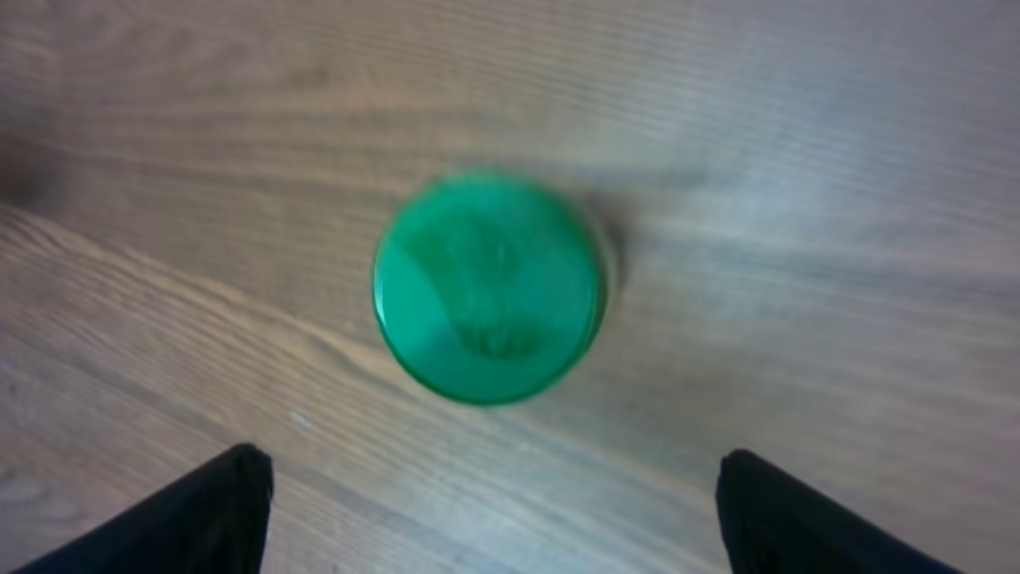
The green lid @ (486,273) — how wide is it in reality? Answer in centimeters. The green lid @ (486,273): about 6.4 centimeters.
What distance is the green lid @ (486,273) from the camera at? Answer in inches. Its depth is about 5.5 inches.
